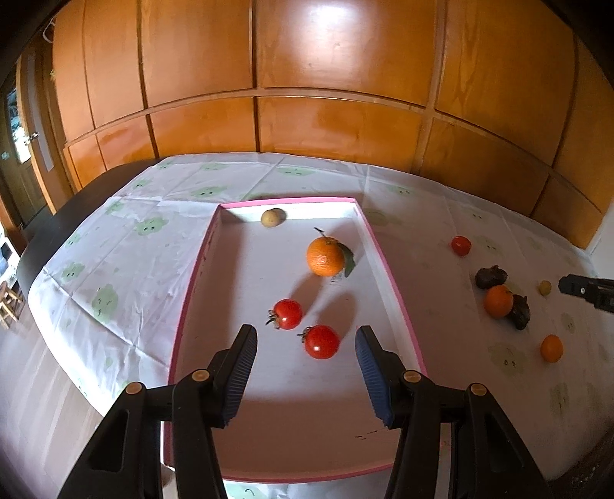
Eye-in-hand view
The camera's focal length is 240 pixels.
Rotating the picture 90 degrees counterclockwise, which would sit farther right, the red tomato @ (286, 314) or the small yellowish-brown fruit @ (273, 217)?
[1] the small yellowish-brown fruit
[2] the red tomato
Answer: [2] the red tomato
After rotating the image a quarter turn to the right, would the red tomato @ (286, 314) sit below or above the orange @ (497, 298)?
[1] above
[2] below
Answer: [1] above
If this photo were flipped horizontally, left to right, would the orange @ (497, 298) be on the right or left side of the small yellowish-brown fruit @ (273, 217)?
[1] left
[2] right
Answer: [1] left
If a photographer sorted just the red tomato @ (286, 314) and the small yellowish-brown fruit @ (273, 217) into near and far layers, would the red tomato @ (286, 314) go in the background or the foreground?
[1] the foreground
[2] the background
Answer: [1] the foreground
